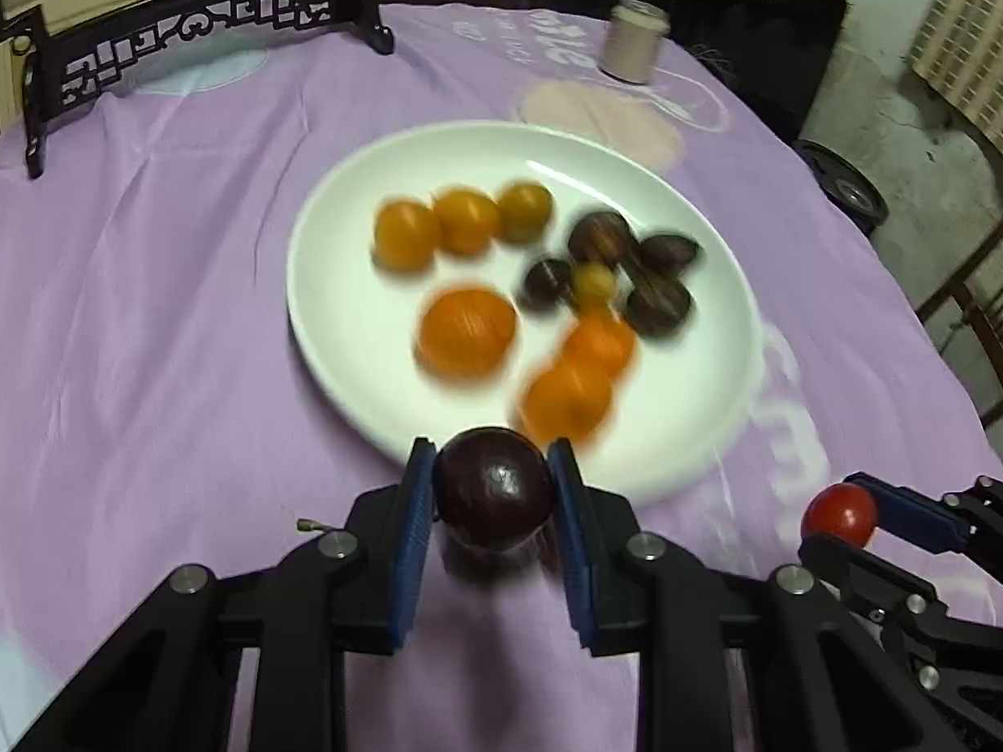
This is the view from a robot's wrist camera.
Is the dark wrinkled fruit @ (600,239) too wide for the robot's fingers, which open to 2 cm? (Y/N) Y
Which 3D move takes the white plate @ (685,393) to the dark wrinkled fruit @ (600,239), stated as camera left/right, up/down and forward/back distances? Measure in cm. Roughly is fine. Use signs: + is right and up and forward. -4, 8, 2
